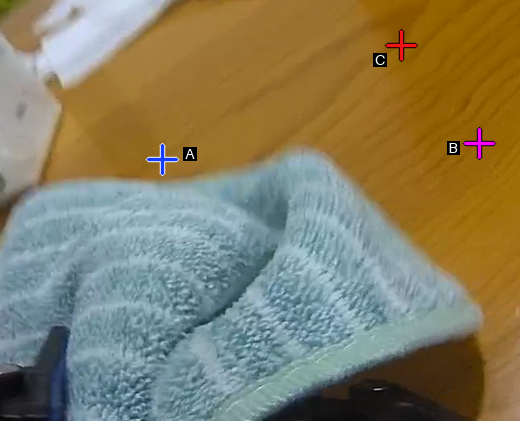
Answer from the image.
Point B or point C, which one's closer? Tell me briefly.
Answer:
Should be point B.
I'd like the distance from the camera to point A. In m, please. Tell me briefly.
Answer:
Depth: 0.296 meters.
